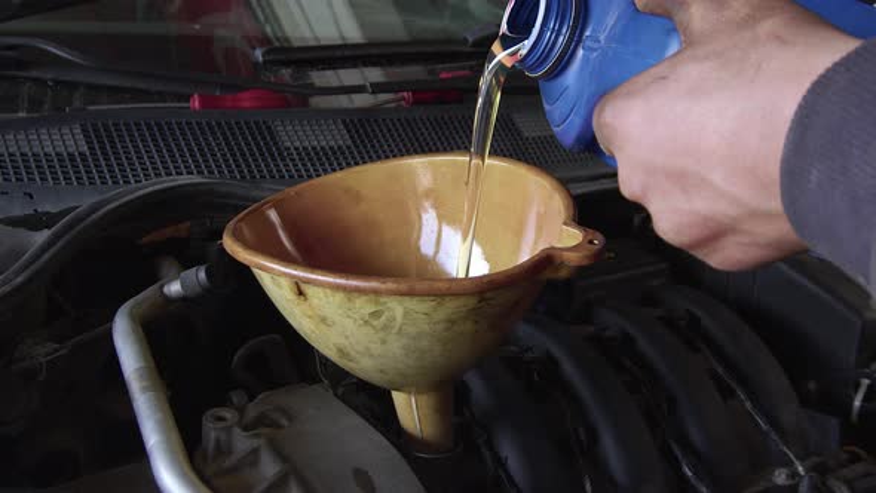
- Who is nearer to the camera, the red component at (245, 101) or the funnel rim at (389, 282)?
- The funnel rim.
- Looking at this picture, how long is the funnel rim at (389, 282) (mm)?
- 166 mm.
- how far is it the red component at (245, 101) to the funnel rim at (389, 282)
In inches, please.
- 13.2 in.
